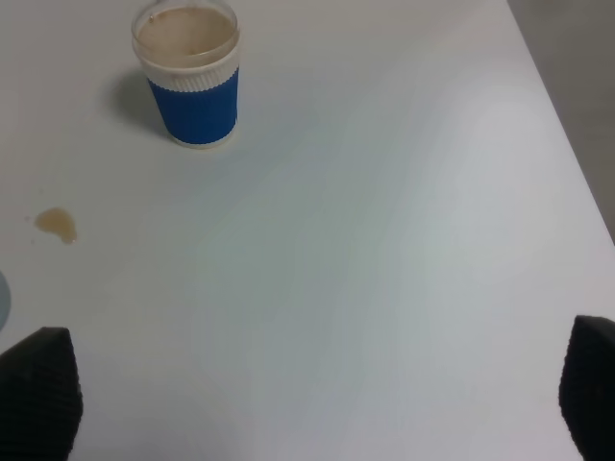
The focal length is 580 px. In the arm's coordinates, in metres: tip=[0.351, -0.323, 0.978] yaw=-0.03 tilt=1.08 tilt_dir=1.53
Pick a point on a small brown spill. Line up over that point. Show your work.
Small brown spill: pixel (58, 224)
Spot straight below the gripper: below the image
Offset right in the image ≈ -0.174 m
Offset up in the image ≈ 0.215 m
Image right, in the arm's axes = (cos(yaw), sin(yaw)) = (cos(-0.03), sin(-0.03)) = (1.000, -0.030)
Image up, in the arm's axes = (-sin(yaw), cos(yaw)) = (0.030, 1.000)
Move = offset right × image right + offset up × image up = -0.174 × (1.000, -0.030) + 0.215 × (0.030, 1.000) = (-0.168, 0.220) m
New position = tip + move = (0.351, -0.323) + (-0.168, 0.220) = (0.183, -0.103) m
Distance to move = √((-0.168)² + 0.220²) = 0.277 m
Lined up already (within 0.02 m)? 0.277 ≥ 0.02, so no
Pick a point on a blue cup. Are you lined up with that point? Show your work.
Blue cup: pixel (189, 82)
Spot straight below the gripper: below the image
Offset right in the image ≈ -0.081 m
Offset up in the image ≈ 0.285 m
Image right, in the arm's axes = (cos(yaw), sin(yaw)) = (cos(-0.03), sin(-0.03)) = (1.000, -0.030)
Image up, in the arm's axes = (-sin(yaw), cos(yaw)) = (0.030, 1.000)
Move = offset right × image right + offset up × image up = -0.081 × (1.000, -0.030) + 0.285 × (0.030, 1.000) = (-0.072, 0.287) m
New position = tip + move = (0.351, -0.323) + (-0.072, 0.287) = (0.279, -0.036) m
Distance to move = √((-0.072)² + 0.287²) = 0.296 m
Lined up (within 0.02 m)? 0.296 ≥ 0.02, so no
